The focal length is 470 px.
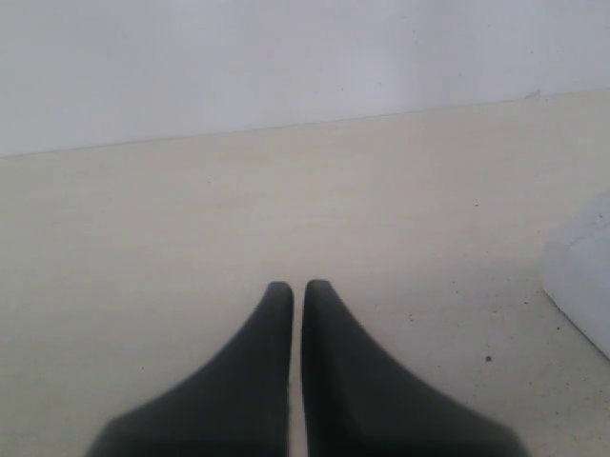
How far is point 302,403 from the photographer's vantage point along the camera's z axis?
1.040ft

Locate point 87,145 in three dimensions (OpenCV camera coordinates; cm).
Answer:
(-31.4, -9.0, 68.7)

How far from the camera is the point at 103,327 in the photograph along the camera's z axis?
0.398 metres

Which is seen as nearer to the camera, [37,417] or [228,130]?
[37,417]

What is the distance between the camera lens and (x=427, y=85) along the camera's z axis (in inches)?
26.84

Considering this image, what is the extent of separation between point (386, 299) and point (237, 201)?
0.739ft

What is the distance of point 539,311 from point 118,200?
0.463m

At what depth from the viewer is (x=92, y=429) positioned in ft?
1.051

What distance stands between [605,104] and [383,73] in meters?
0.313

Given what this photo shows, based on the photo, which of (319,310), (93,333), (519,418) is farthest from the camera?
(93,333)

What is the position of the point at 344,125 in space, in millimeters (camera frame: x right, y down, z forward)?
(61, -121, 692)

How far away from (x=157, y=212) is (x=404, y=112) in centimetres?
39.0

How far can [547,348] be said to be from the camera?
13.21 inches

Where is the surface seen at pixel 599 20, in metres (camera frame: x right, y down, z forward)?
(0.407, -0.257, 0.650)

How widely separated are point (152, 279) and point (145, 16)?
34.4 cm

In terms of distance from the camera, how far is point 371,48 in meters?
0.641

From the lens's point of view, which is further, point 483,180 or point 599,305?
point 483,180

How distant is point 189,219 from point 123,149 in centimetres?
24.1

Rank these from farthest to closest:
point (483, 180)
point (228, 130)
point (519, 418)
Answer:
point (228, 130)
point (483, 180)
point (519, 418)

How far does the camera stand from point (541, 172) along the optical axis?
531mm

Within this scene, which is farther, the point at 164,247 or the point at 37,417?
the point at 164,247

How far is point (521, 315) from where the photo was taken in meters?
0.363

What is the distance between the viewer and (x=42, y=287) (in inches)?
17.67
